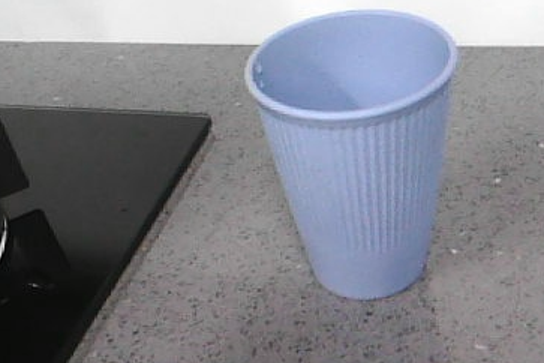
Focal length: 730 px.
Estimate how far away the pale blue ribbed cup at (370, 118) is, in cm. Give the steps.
Actual span ~ 12.0 cm
Edges: (333, 13), (423, 269)
Span in pixels = sqrt((423 - 333)**2 + (269 - 13)**2) = 271 px
Distance from the camera = focal length * actual span / span in pixels = 730 * 12.0 / 271 = 32.3 cm
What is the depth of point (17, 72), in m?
0.545
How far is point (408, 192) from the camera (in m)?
0.294
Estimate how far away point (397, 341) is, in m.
0.324
